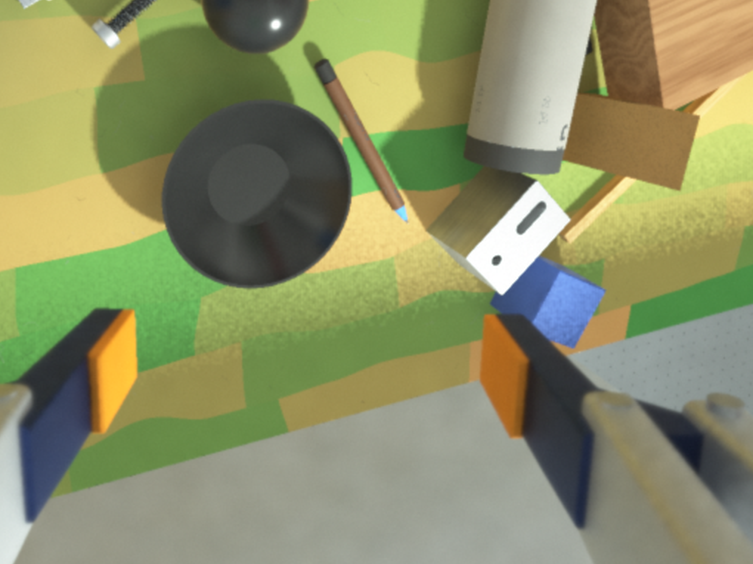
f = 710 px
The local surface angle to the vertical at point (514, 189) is 0 degrees.
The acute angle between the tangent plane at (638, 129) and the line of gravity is 20 degrees.
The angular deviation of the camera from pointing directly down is 33 degrees.
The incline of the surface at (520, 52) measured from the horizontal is 48 degrees.
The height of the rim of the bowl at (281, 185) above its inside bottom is 3 cm.
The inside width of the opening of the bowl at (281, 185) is 11 cm.
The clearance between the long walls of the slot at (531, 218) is 1 cm.
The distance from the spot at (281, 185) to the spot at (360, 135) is 6 cm.
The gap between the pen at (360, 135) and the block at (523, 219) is 2 cm.
